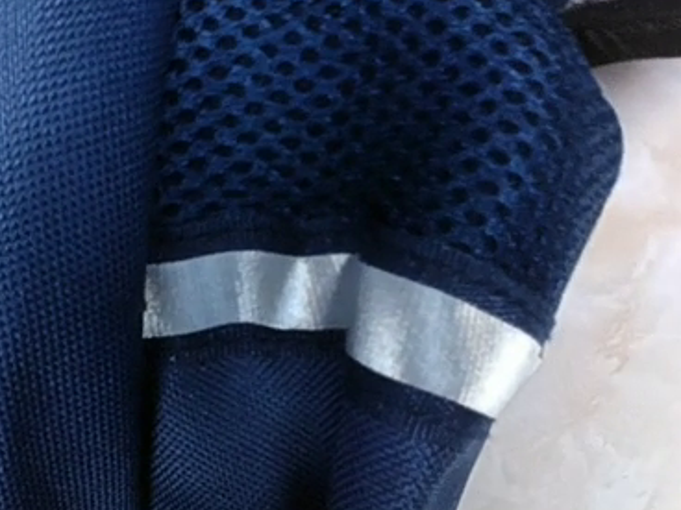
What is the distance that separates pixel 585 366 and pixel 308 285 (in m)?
0.103

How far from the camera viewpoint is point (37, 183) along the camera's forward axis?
70 millimetres

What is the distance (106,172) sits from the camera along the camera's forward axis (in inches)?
2.95

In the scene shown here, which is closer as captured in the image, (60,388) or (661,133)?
(60,388)

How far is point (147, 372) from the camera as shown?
3.40 inches

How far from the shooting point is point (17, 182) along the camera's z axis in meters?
0.069

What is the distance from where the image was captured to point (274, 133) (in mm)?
82

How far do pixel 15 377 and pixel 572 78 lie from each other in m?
0.079

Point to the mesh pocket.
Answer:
(341, 76)

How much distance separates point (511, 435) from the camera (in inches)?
6.28

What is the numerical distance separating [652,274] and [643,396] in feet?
0.106

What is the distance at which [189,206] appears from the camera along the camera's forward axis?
84 millimetres

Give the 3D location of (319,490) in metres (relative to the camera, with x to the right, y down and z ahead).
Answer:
(-0.003, 0.033, 0.088)

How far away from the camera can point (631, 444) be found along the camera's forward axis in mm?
148

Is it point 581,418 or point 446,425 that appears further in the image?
point 581,418

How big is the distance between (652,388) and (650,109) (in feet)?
0.264

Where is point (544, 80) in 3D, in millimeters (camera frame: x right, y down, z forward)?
(25, -21, 76)
